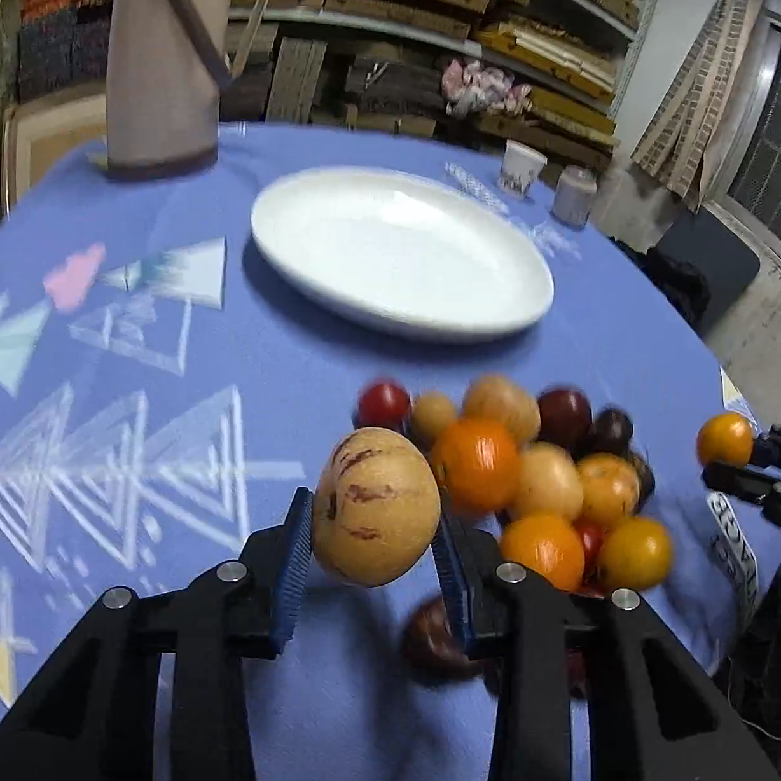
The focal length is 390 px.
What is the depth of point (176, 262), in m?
0.270
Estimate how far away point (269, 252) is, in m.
0.237
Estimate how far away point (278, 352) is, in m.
0.233
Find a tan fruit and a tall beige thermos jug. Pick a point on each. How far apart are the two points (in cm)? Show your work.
Tan fruit: at (376, 498), depth: about 9.3 cm
Tall beige thermos jug: at (181, 102), depth: about 31.1 cm
Gap in the image plane: about 42.5 cm
Depth gap = 31.1 - 9.3 = 21.8 cm
Distance = sqrt(gap in the image plane^2 + depth gap^2) = sqrt(42.5^2 + 21.8^2) = 47.8 cm
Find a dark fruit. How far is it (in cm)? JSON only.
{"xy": [566, 415], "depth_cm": 20.8}
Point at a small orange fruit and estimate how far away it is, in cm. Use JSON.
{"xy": [542, 542], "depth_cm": 13.9}
